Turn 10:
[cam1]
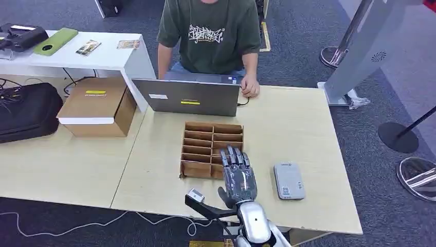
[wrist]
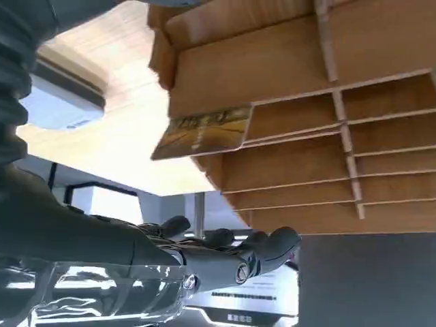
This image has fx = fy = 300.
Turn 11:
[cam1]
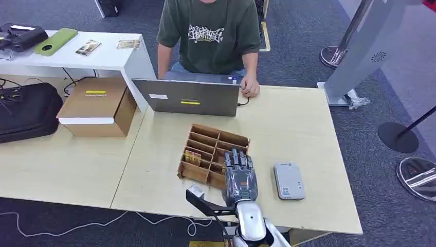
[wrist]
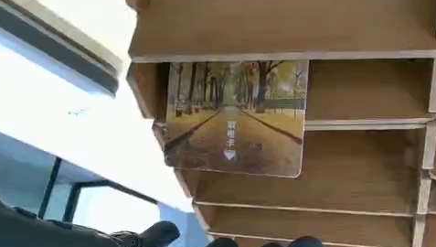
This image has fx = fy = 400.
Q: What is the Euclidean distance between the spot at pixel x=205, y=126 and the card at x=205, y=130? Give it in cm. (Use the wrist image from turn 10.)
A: 0.3
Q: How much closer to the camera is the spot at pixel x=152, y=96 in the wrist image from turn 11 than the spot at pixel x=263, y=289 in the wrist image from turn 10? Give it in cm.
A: 640.1
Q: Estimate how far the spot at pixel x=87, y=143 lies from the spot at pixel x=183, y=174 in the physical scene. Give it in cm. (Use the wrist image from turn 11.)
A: 32.6
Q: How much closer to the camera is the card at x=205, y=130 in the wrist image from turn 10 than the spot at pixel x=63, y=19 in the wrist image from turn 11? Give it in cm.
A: 10.9
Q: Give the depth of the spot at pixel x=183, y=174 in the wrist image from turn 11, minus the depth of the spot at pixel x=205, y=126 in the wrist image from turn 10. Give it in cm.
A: 3.1
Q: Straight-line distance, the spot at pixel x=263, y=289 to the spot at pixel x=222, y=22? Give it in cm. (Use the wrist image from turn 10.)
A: 710.8
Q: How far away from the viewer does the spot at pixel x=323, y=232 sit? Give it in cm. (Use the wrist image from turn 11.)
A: 19.3
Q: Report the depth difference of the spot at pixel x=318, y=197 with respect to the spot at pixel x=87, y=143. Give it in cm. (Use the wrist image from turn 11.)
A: -30.4
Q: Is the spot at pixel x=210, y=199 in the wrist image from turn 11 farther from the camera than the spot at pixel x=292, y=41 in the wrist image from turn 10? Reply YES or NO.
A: YES.
